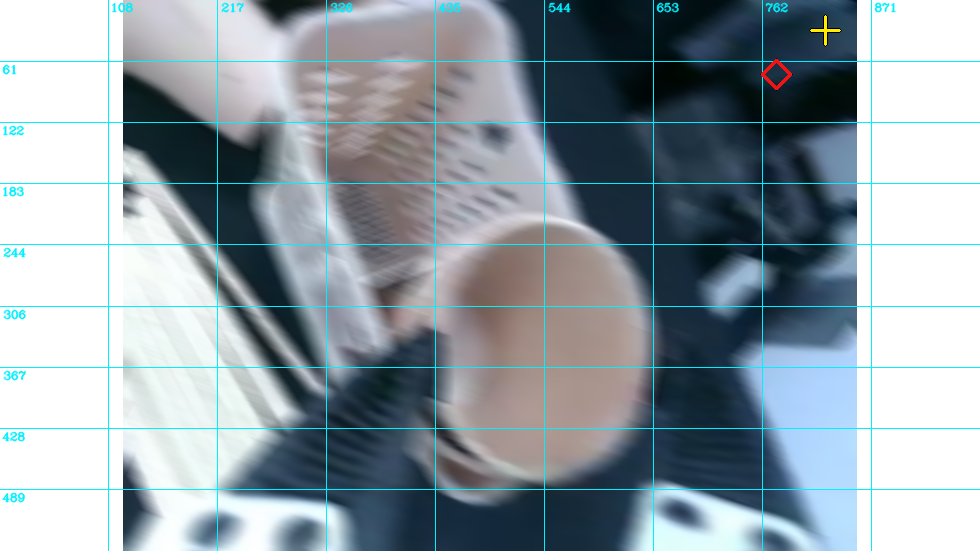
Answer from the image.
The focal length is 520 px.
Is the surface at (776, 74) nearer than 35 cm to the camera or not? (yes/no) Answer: No
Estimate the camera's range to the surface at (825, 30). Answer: 63.3 cm
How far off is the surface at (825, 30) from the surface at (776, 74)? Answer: 10.4 cm
